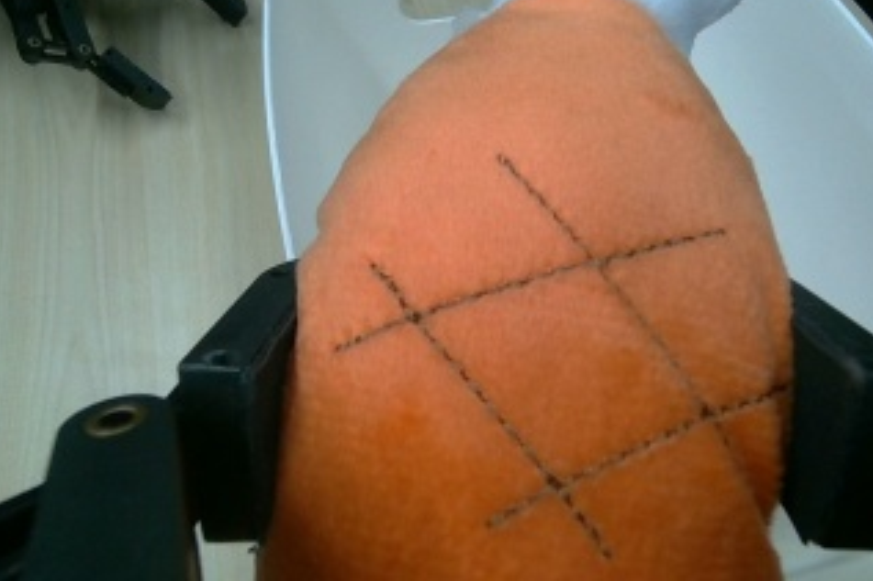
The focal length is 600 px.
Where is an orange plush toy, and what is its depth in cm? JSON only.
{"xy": [552, 320], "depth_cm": 6.7}
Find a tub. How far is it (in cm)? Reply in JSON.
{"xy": [329, 86], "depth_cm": 25.2}
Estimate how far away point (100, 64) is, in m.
0.331
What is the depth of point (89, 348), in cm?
29.2
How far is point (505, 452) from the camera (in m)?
0.064
